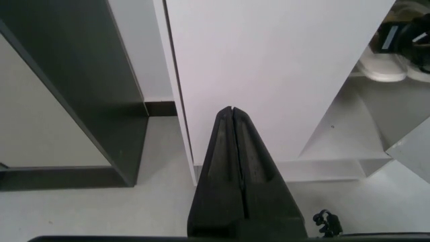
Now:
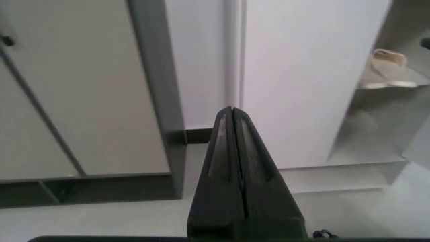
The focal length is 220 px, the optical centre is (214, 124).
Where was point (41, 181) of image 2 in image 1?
out of view
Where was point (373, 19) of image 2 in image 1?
out of view
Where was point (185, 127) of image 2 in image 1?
[144, 99]
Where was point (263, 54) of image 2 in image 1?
[205, 33]
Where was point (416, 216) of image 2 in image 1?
[386, 212]
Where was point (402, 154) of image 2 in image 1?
[386, 151]
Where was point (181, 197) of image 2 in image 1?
[134, 184]
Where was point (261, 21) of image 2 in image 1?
out of view
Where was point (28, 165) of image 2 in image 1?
out of view
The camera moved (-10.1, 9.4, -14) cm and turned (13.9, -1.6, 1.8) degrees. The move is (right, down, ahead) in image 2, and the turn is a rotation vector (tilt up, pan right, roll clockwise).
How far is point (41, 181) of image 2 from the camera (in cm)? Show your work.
Same point in image 1: out of view, so can't triangulate
Depth ≈ 66.5 cm
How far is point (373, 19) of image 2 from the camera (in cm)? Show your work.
Same point in image 1: out of view, so can't triangulate
Depth ≈ 40.1 cm
